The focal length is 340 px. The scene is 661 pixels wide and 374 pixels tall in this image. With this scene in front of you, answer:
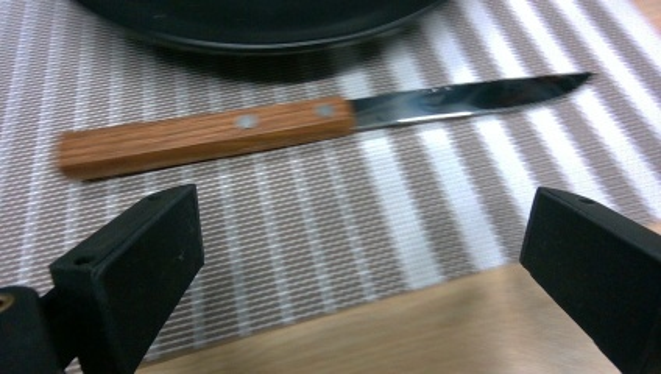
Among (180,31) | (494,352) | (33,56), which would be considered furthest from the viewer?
(33,56)

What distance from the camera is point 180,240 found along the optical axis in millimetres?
76

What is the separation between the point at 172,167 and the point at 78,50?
0.250ft

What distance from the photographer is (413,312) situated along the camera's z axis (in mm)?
101

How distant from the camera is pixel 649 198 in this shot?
0.387 feet

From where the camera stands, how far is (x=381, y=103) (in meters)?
0.13

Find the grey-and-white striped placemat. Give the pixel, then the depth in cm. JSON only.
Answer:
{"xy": [435, 234], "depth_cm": 11.2}

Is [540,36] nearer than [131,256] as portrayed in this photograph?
No

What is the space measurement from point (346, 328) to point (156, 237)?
6.0 centimetres

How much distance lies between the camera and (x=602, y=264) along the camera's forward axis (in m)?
0.07

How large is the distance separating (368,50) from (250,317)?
0.377 ft

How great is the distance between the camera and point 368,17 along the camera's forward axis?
129 mm

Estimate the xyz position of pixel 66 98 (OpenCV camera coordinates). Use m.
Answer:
(-0.105, -0.035, 0.133)

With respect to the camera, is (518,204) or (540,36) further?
(540,36)

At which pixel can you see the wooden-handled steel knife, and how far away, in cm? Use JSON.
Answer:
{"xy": [312, 120], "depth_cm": 11.8}

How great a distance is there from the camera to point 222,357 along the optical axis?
9.5 centimetres

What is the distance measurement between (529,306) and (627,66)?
118 mm

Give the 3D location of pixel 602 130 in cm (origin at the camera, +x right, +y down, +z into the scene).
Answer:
(10.5, -2.2, 13.0)

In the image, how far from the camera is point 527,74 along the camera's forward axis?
142 mm
